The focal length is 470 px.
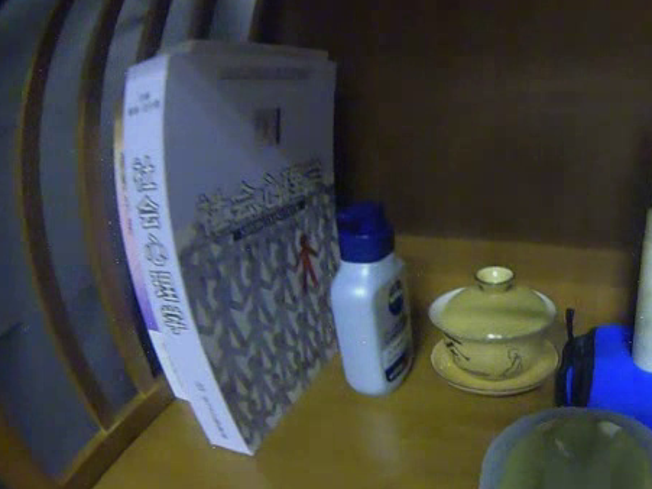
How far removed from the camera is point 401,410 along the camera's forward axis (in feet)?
0.941

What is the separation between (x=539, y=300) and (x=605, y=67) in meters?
0.204

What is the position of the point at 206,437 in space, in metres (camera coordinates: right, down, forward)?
(-0.096, 0.135, 0.295)

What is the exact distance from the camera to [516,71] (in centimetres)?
31.5

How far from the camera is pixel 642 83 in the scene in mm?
272

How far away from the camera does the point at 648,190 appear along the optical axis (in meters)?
0.290

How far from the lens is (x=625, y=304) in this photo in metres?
0.317

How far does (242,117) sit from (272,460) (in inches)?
8.64

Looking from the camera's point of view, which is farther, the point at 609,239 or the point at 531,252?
the point at 531,252

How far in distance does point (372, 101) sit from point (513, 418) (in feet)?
0.957

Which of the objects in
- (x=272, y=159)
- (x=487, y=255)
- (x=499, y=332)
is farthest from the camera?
(x=487, y=255)

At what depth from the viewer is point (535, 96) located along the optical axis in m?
0.313

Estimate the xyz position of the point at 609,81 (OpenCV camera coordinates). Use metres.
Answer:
(0.186, -0.146, 0.284)

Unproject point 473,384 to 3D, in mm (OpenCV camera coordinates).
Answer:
(90, 101, 277)

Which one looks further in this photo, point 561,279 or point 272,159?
point 561,279

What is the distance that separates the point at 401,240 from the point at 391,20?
0.211 meters

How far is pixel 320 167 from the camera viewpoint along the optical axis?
0.344 m

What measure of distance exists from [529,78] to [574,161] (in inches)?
3.20

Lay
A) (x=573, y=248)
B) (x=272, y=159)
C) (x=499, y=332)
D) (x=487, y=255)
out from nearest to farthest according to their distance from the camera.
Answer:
(x=499, y=332)
(x=272, y=159)
(x=573, y=248)
(x=487, y=255)

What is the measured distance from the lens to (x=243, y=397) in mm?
270

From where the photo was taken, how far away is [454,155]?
1.164 ft

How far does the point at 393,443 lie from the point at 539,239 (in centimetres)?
20.9

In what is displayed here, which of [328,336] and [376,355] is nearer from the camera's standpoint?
[376,355]
